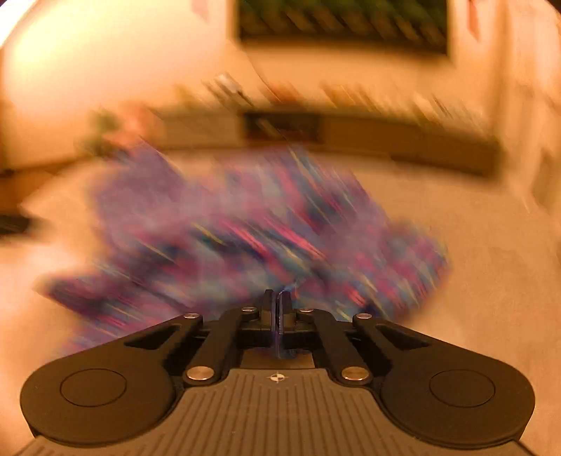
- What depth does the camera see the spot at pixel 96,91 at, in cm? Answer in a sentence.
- The distance between the lens and the spot at pixel 96,91 is 180.9 cm.
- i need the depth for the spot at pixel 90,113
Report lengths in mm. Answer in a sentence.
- The camera sees the spot at pixel 90,113 at a depth of 1956 mm.
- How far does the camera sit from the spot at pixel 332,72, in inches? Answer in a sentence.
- The z-distance from the camera to the spot at pixel 332,72 is 56.3 in.
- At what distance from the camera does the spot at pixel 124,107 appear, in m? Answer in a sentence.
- In this image, the depth of the spot at pixel 124,107 is roughly 1.875 m.
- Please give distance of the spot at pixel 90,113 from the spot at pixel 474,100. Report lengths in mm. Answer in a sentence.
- The Euclidean distance from the spot at pixel 90,113 to the spot at pixel 474,100 measures 3367 mm.
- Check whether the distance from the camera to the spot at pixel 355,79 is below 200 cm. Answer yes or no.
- yes
